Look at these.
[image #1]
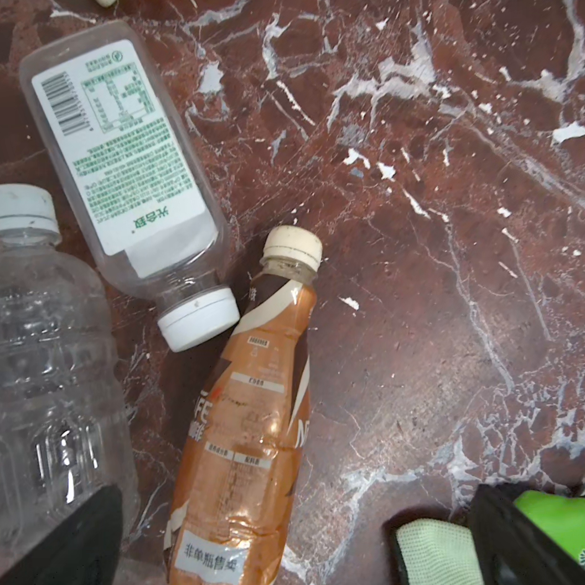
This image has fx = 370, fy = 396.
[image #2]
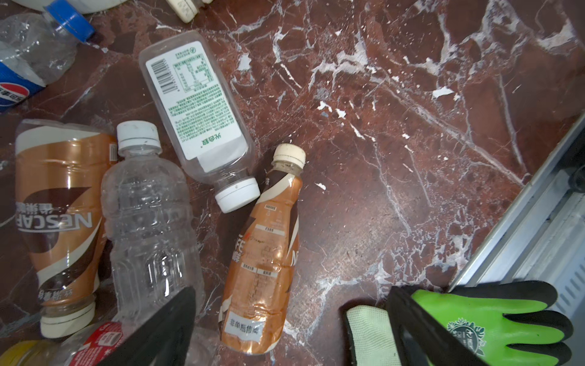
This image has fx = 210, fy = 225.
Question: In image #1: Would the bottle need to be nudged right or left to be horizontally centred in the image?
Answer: right

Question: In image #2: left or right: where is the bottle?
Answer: left

